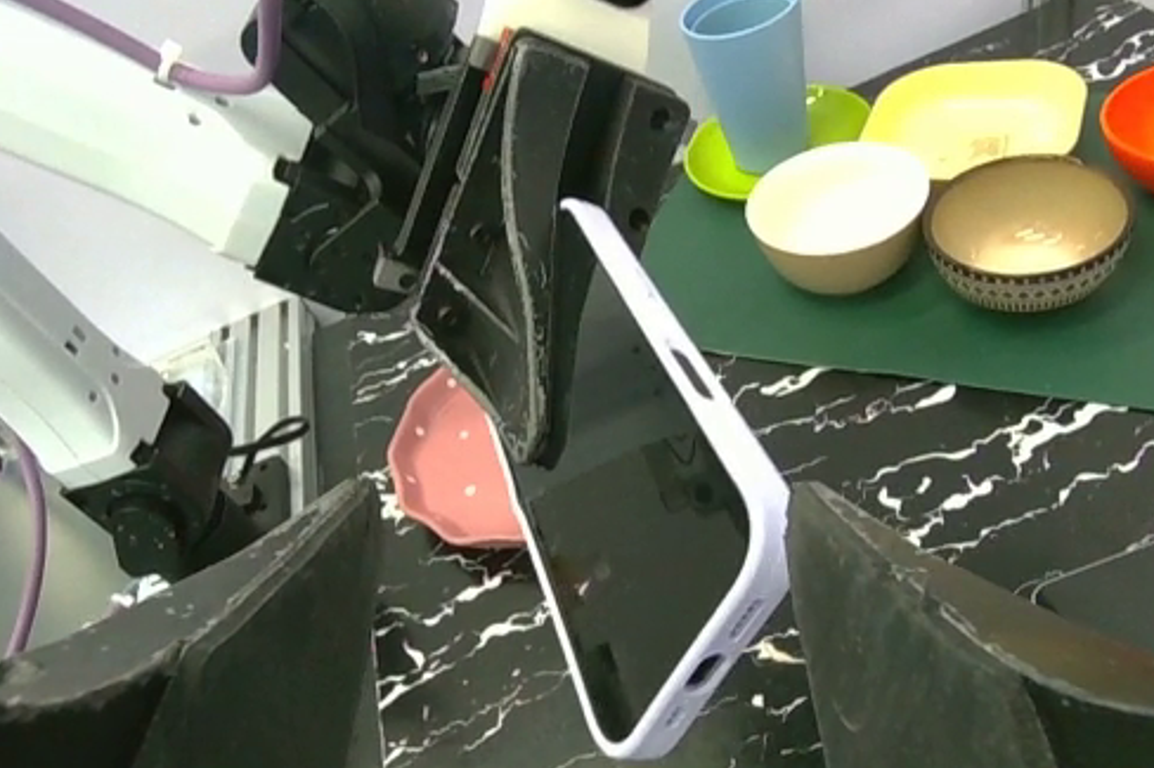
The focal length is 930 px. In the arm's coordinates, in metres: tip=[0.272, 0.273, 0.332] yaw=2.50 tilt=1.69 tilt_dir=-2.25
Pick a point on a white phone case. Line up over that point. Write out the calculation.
White phone case: at (760, 587)
Spot straight below the gripper: (664, 671)
Offset right in the picture ≈ 0.023 m
Offset up in the picture ≈ 0.004 m
Picture right, in the arm's axes = (cos(yaw), sin(yaw)) = (cos(2.50), sin(2.50)) = (-0.801, 0.598)
Picture up, in the arm's axes = (-sin(yaw), cos(yaw)) = (-0.598, -0.801)
Move = offset right × picture right + offset up × picture up = 0.023 × (-0.801, 0.598) + 0.004 × (-0.598, -0.801) = (-0.021, 0.011) m
Goal = tip + move = (0.272, 0.273) + (-0.021, 0.011) = (0.251, 0.284) m
Length of the move = √((-0.021)² + 0.011²) = 0.024 m
Lined up before moving (within 0.02 m)? 0.024 ≥ 0.02, so no
